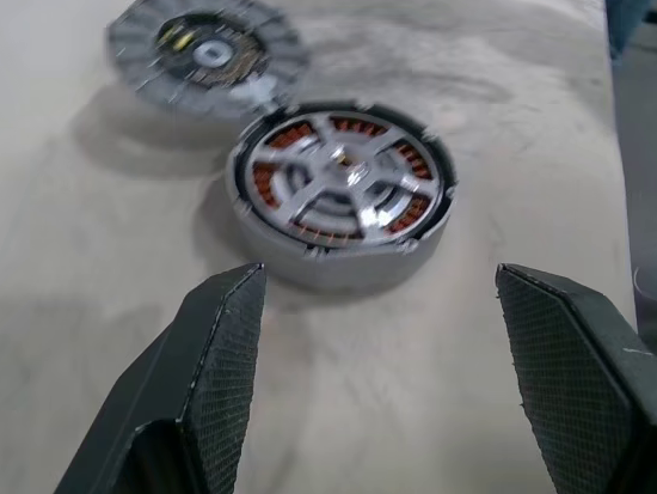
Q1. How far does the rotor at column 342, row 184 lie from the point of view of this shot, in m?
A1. 0.183 metres

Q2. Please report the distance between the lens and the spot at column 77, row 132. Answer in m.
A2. 0.228 metres

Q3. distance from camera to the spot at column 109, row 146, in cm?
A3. 22.4 centimetres

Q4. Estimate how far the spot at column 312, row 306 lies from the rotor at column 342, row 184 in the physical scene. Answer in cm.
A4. 4.8 centimetres

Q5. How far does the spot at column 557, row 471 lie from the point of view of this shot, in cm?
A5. 7.7 centimetres

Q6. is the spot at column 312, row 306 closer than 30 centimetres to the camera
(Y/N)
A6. Y

